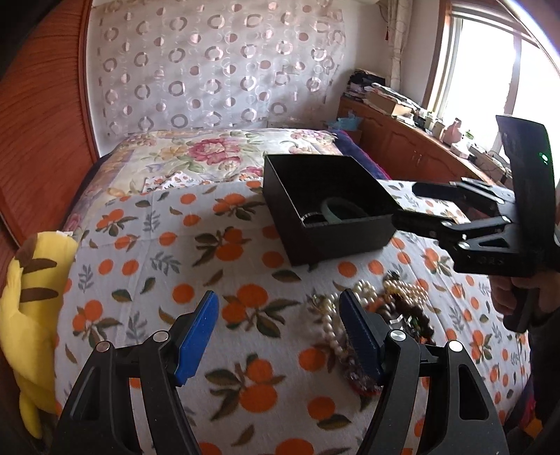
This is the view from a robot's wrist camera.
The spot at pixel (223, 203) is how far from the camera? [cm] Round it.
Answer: 26 cm from the camera.
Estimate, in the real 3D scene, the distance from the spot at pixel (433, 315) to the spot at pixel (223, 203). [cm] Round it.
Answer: It comes to 28 cm.
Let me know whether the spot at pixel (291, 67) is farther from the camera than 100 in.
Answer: no
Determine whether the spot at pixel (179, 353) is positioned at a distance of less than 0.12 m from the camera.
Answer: yes
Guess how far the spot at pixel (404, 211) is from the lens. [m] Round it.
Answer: Close to 0.15 m.
